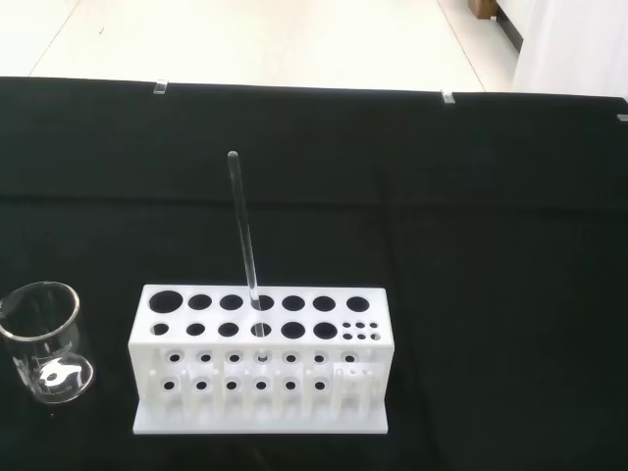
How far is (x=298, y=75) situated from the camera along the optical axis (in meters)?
2.788

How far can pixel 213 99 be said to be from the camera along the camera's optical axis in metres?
1.006

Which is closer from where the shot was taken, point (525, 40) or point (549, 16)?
point (549, 16)

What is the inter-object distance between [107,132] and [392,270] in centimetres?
48.9

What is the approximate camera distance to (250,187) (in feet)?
2.713

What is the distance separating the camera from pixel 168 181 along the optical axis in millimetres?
828

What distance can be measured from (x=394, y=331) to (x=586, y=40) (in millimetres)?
936

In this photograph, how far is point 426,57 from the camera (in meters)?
3.040

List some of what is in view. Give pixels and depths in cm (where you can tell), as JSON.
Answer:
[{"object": "glass rod", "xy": [244, 236]}, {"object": "beaker", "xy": [44, 342]}, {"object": "white test tube rack", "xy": [260, 361], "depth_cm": 53.3}]

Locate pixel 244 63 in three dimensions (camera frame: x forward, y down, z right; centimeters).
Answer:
(282.2, -81.3, -33.5)

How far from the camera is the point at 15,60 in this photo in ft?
8.611

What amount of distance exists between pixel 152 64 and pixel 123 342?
234.9 cm

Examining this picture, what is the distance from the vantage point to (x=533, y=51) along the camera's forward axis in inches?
59.76

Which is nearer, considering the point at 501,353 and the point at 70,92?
the point at 501,353

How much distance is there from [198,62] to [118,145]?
6.646 feet

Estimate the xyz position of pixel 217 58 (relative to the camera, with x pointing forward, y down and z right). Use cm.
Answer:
(283.1, -83.7, -46.4)

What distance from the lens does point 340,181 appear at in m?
0.851

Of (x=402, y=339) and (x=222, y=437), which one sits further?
(x=402, y=339)
